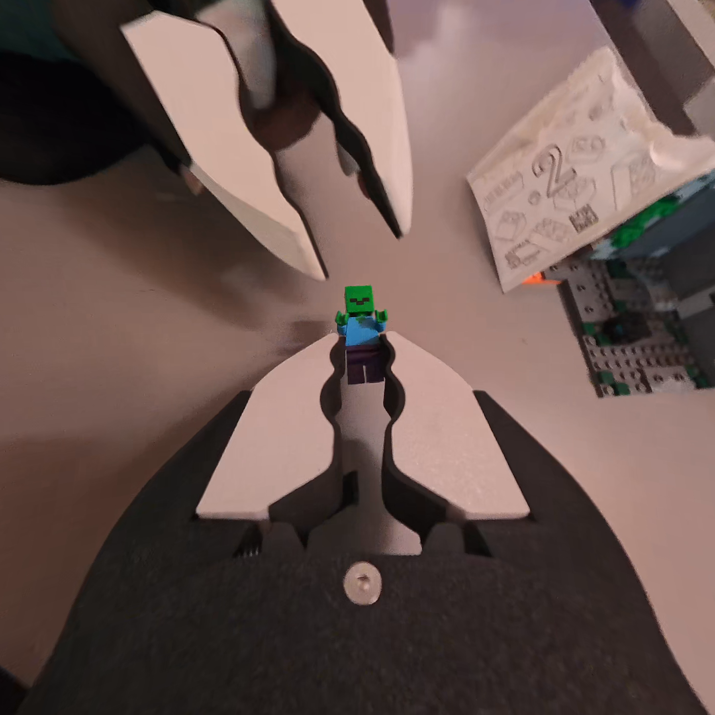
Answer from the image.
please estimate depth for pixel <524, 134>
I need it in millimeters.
199 mm
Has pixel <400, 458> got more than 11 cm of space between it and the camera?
no
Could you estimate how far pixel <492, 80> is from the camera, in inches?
11.2 in
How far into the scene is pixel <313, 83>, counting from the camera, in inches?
4.6 in
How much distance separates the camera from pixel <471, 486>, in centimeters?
6.7 cm
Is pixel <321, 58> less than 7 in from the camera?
yes
